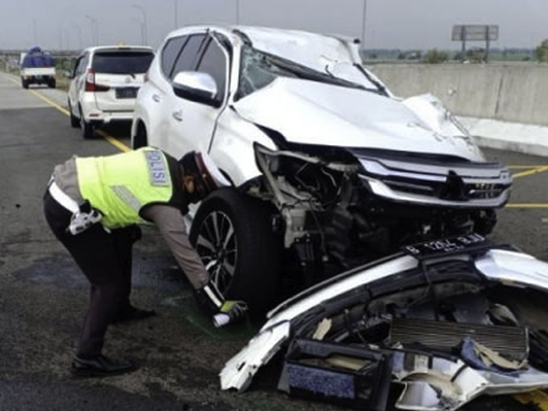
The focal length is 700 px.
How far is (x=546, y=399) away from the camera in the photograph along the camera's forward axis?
11.2ft

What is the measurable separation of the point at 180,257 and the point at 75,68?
12.9 metres

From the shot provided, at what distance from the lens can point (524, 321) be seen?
3880mm

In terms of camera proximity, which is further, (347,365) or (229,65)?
(229,65)

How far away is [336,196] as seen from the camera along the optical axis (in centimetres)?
413

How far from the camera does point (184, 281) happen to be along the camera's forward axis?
210 inches

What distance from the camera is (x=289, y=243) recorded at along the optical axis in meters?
4.14

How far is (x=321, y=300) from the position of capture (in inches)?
142

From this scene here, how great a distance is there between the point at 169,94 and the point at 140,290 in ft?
6.21

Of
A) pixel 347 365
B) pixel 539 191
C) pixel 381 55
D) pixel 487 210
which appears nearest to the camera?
pixel 347 365

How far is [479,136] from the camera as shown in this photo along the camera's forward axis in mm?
12178

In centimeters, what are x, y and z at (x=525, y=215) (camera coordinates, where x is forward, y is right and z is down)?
(707, 259, 10)

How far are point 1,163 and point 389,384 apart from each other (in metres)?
9.52

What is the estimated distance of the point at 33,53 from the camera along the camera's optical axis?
43495 millimetres

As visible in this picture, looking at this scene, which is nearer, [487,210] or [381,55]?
[487,210]

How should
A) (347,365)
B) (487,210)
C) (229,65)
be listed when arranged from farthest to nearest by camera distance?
1. (229,65)
2. (487,210)
3. (347,365)

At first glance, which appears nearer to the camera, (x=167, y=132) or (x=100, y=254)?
(x=100, y=254)

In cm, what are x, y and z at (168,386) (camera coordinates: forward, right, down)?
(363, -54, 94)

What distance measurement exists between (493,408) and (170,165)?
2047 mm

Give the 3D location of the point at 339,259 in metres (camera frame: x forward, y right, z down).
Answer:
(4.05, 0.38, 0.31)

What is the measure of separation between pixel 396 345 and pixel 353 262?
0.64 metres

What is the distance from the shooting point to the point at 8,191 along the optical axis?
8973 millimetres

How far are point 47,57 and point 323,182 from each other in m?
42.2
